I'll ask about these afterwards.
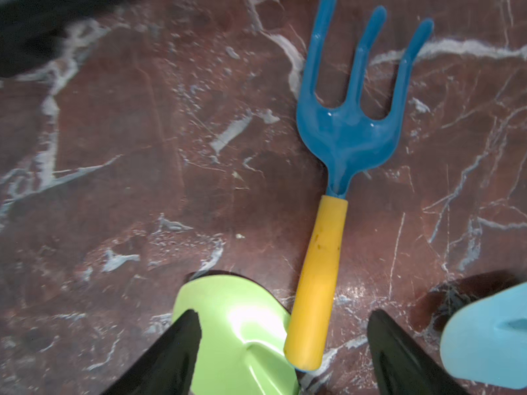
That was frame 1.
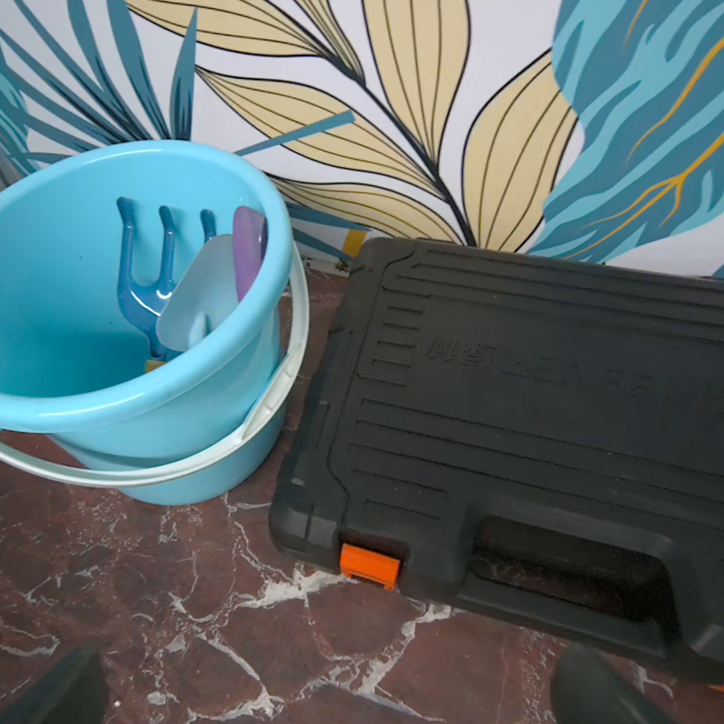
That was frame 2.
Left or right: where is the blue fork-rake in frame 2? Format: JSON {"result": "left"}
